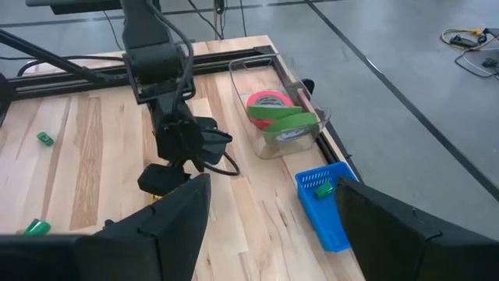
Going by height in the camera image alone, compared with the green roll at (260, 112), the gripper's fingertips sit lower.
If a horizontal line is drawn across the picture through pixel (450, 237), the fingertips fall above it.
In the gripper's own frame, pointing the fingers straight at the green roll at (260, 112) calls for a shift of 1.1 centimetres to the right and 7.3 centimetres down.
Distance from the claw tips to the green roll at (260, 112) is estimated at 43.0 centimetres.
